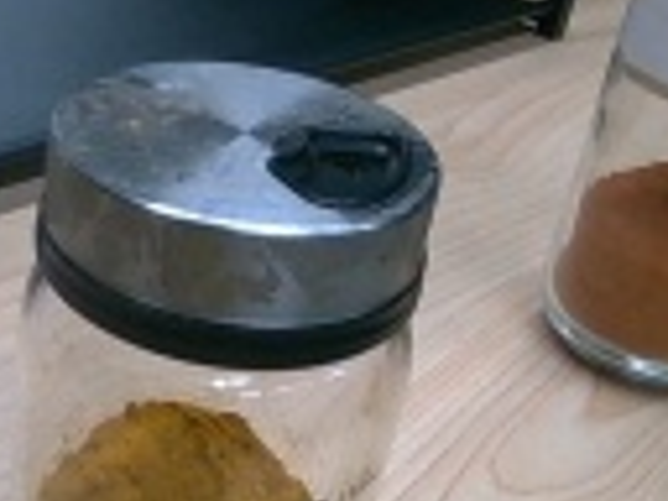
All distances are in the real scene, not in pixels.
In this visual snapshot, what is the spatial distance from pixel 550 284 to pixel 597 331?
0.089 feet

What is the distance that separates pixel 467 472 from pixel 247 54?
267mm

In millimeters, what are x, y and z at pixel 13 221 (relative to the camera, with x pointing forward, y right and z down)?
(396, -115, -10)

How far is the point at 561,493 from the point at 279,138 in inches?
6.78

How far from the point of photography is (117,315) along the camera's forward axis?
0.174 meters

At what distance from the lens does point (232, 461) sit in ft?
0.603

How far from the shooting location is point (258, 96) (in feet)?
0.667

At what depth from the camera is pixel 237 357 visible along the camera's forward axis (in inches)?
6.87

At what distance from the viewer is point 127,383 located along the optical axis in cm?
17.9

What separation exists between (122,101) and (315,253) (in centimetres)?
4.8

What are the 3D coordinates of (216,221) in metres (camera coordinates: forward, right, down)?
(0.165, -0.017, -0.004)

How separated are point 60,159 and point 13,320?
0.183 m

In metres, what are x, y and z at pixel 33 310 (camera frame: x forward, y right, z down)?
(0.189, -0.051, 0.010)

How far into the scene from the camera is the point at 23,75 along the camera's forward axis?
0.468m

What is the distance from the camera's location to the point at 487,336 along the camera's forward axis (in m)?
0.386

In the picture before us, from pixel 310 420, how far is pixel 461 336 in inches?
7.98

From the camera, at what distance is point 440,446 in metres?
0.332

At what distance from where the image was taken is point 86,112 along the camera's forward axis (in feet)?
0.611
